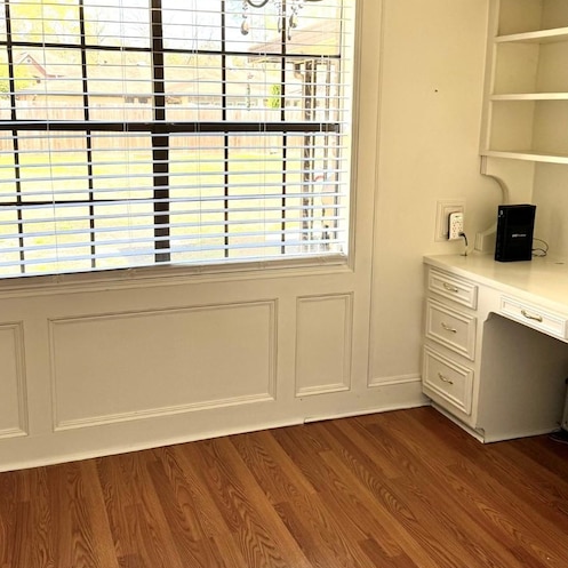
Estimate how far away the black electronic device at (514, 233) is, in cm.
336.3
